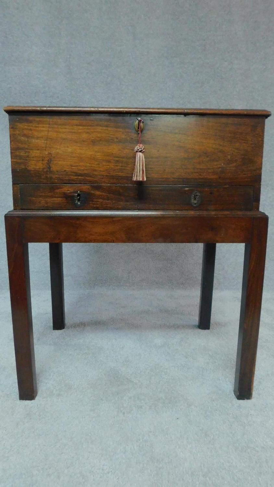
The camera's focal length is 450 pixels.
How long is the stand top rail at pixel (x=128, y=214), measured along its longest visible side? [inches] Somewhere around 25.0 inches.
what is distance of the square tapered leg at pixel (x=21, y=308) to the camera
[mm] Maybe 1131 millimeters.
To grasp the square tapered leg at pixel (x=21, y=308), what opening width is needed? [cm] 4.8 centimeters or so.
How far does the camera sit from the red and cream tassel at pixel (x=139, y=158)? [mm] Depth: 1061 millimeters.
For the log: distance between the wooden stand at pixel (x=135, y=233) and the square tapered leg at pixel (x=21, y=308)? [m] ~0.341 meters
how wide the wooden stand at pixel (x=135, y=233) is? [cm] That'd be about 63.2 centimeters.
